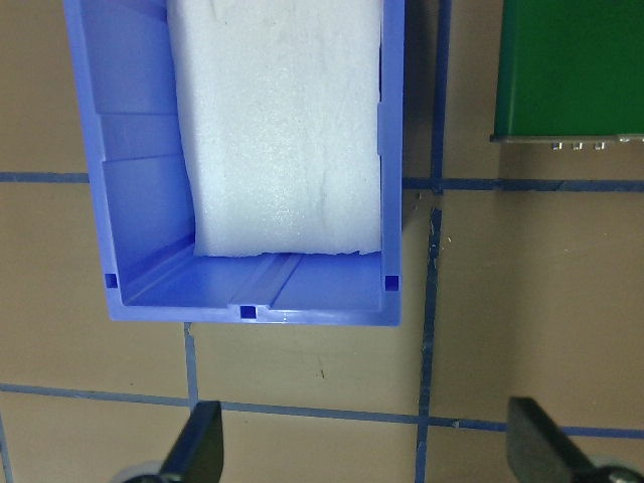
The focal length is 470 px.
Prompt: Tell me the distance from the viewpoint to the surface at (204, 271).
Response: 38.5 centimeters

Prompt: In this picture, how far from the camera is the surface at (341, 447)?
Response: 48.6 centimeters

Prompt: I'd like the distance from the camera to the surface at (272, 72).
Response: 37.5 centimeters

Prompt: Let me know the depth of the surface at (247, 328).
Response: 46.7 centimeters

Prompt: What's the as-the-crow-flies distance from the surface at (341, 447) to the surface at (319, 378)?
Response: 8.1 centimeters

